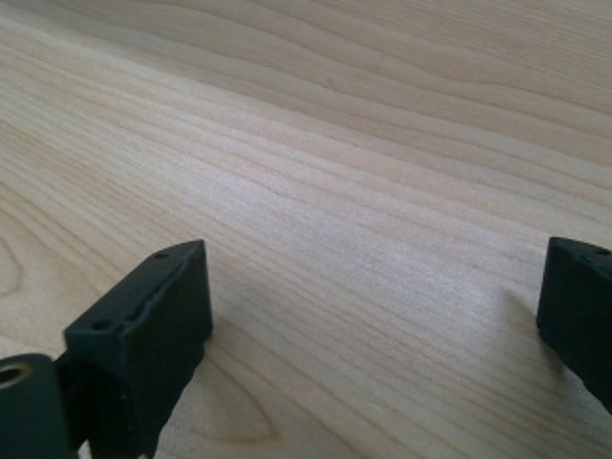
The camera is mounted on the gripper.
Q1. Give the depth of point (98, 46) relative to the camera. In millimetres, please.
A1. Roughly 164 millimetres.

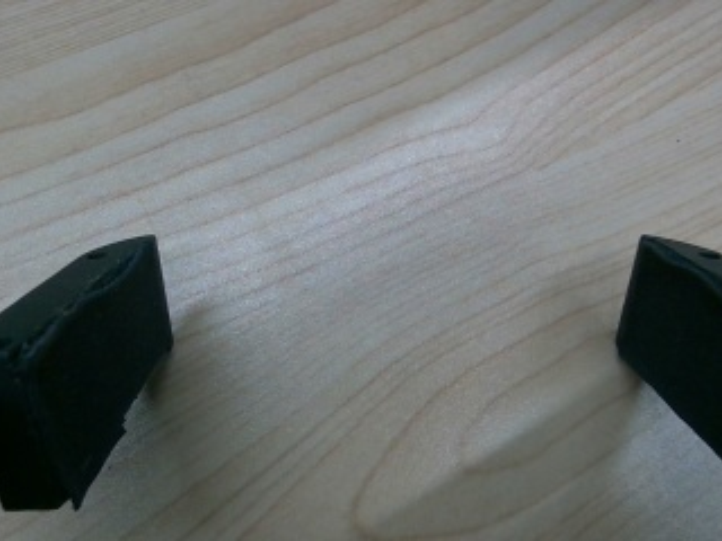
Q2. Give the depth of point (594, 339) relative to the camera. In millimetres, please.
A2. Roughly 107 millimetres.

